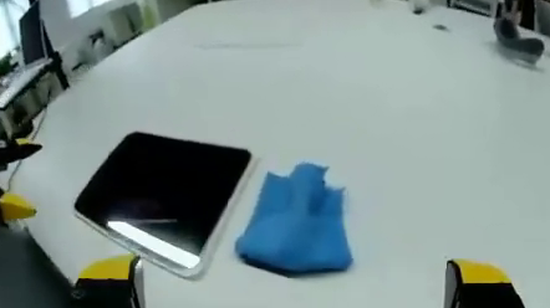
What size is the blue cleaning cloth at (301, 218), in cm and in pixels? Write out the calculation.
Physical size ~ 8.4 cm
Edges: (249, 222), (341, 215)
Apparent size = sqrt((341 - 249)**2 + (222 - 215)**2) = 92 px
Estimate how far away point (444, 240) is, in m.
0.198
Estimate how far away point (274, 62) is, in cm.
49.8
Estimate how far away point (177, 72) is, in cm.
53.6
